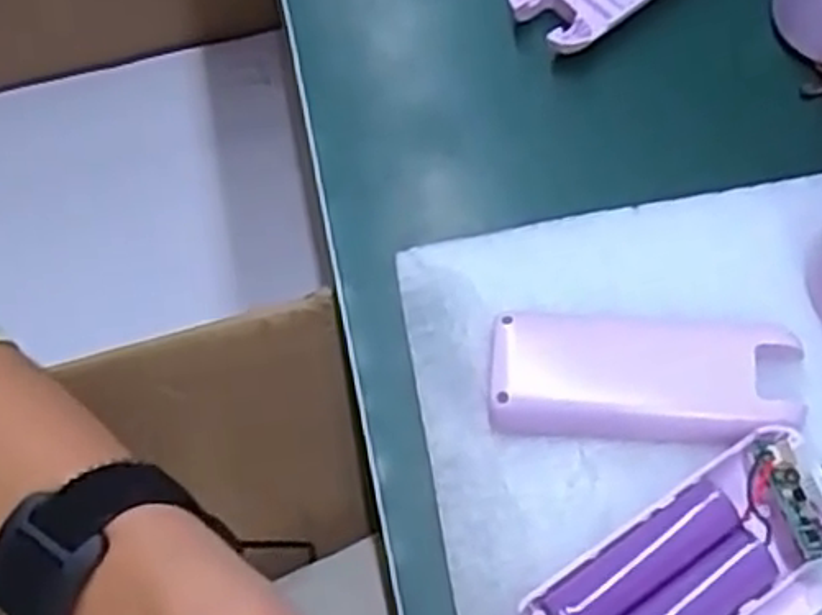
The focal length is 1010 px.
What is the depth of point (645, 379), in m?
0.336
